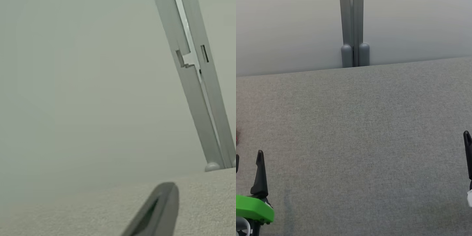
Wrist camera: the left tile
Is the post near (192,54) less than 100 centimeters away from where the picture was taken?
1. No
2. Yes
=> 2
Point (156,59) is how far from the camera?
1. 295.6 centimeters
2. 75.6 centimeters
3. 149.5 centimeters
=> 2
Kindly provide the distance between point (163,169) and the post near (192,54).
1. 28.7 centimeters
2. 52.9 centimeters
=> 1
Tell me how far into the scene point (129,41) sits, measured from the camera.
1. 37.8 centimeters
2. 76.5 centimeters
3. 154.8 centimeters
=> 2
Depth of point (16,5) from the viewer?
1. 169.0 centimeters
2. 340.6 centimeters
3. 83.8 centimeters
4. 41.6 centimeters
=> 3
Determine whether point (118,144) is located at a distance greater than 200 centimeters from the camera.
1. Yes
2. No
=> 2
